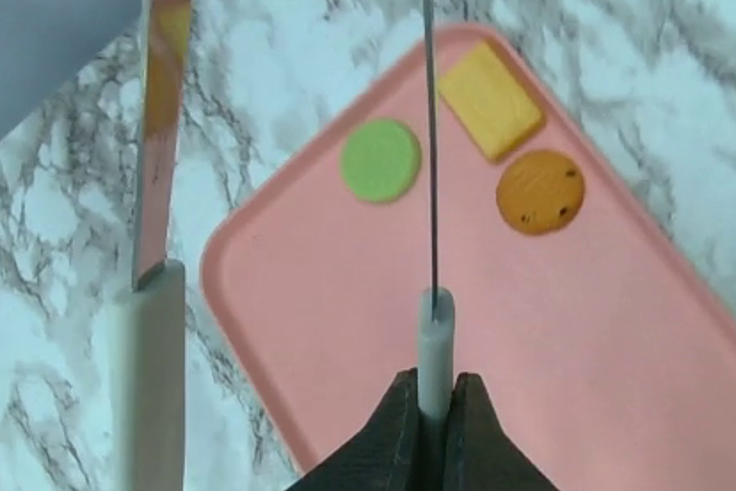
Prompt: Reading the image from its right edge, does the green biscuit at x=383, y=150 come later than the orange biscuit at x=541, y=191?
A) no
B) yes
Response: B) yes

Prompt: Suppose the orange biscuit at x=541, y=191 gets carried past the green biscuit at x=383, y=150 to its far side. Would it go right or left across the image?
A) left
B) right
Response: A) left

